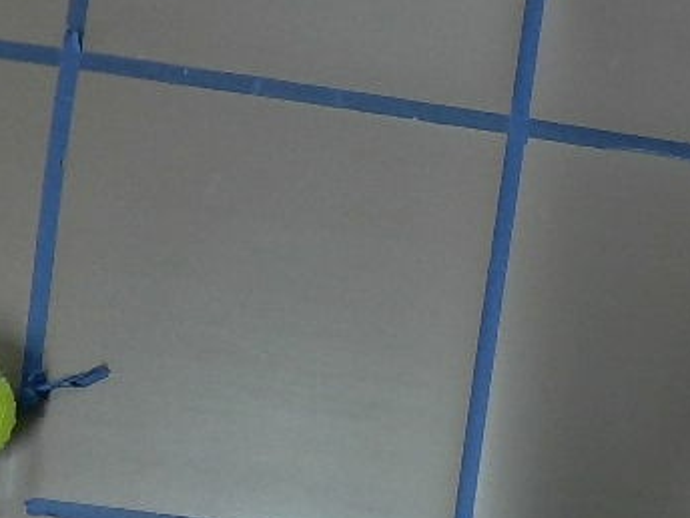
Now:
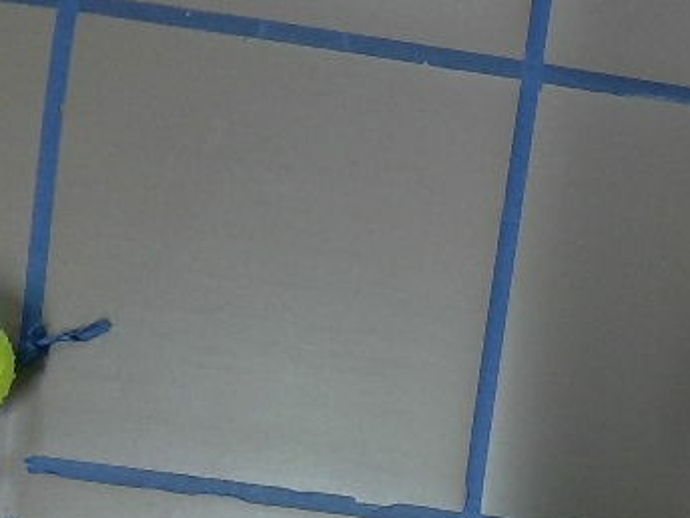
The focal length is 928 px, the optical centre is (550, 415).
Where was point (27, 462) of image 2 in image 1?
[26, 505]
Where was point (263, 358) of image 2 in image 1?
[258, 402]
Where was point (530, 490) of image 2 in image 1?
out of view
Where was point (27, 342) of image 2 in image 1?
[27, 388]
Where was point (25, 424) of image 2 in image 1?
[25, 468]
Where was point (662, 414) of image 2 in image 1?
[645, 455]
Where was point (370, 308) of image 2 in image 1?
[361, 353]
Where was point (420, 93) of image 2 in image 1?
[409, 147]
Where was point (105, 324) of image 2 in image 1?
[103, 370]
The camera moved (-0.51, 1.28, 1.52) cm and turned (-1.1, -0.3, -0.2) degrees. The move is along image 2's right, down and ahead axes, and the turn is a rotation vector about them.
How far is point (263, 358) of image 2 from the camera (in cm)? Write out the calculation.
In image 1: (258, 402)
Lens distortion: small
Corrected for the turn = (258, 402) rotated by (1.1, 0.3, 0.2) degrees = (263, 383)
Parallax in y = 383 − 358 = 25 px
Pixels from centre = 383 − 415 = -32 px
Depth = (focal length × move down − pixels from centre × move ahead) / parallax = (928 × 1.28 − (-32) × 1.52) / 25 = (1187.84 − (-48.64)) / 25 = 1236.48 / 25 = 49.5 cm
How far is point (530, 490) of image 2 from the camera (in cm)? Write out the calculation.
In image 1: out of view, so can't triangulate
Depth by eye ≈ 49.9 cm
